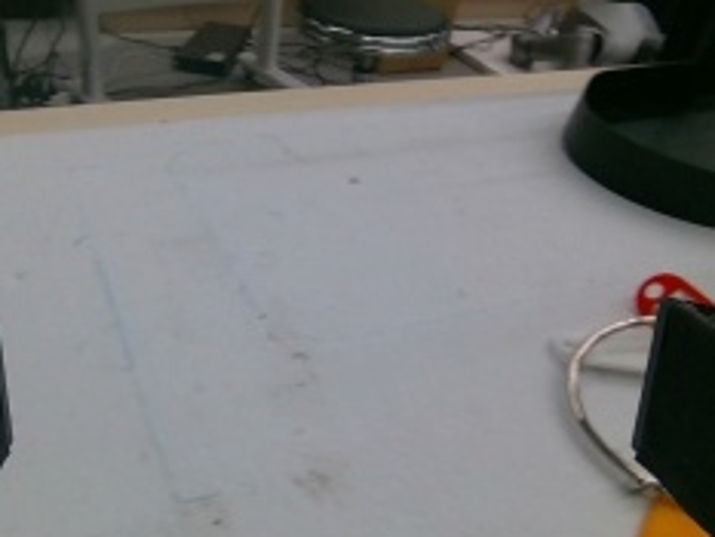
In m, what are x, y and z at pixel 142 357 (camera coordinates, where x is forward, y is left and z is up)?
(0.234, 0.078, -0.032)

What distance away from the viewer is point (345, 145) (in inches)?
15.77

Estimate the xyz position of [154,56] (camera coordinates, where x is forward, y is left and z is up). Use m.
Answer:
(2.316, 0.723, 0.758)

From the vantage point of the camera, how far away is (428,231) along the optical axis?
0.336m

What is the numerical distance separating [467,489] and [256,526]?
68 millimetres

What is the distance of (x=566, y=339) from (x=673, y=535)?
0.089 metres

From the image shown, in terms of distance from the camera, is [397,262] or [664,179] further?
[664,179]

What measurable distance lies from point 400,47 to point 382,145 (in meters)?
0.959

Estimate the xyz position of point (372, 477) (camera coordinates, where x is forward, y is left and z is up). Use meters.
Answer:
(0.210, -0.004, -0.065)

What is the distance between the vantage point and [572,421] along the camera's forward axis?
9.67 inches

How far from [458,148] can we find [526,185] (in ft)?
0.167

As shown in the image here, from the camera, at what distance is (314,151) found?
39.0 cm

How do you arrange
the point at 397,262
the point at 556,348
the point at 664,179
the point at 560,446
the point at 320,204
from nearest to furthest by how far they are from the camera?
the point at 560,446 → the point at 556,348 → the point at 397,262 → the point at 320,204 → the point at 664,179

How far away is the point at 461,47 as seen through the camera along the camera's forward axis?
2.683 m

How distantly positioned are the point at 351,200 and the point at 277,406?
150mm

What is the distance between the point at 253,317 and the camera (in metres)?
0.262

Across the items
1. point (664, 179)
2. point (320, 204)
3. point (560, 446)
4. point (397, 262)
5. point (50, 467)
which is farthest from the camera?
point (664, 179)

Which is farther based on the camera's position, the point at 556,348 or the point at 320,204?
the point at 320,204

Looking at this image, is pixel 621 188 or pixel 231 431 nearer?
pixel 231 431

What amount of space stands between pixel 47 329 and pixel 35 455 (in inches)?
2.33

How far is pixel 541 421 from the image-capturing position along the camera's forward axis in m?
0.243

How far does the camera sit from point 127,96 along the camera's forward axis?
6.528 ft

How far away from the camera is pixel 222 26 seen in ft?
8.310
